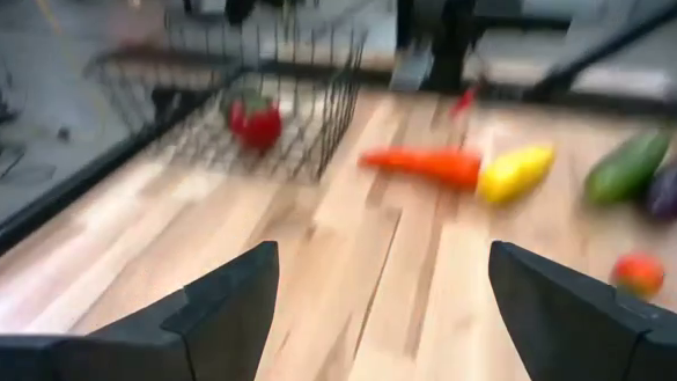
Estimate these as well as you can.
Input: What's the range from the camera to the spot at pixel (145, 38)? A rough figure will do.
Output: Around 364 cm
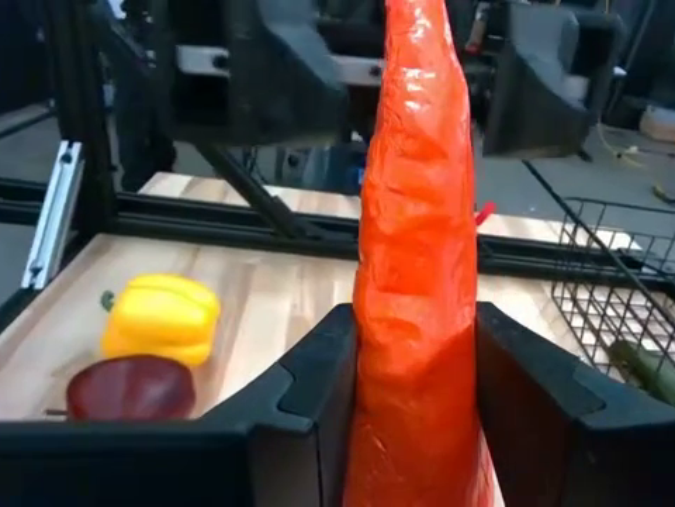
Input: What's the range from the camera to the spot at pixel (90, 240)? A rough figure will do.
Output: Around 53 cm
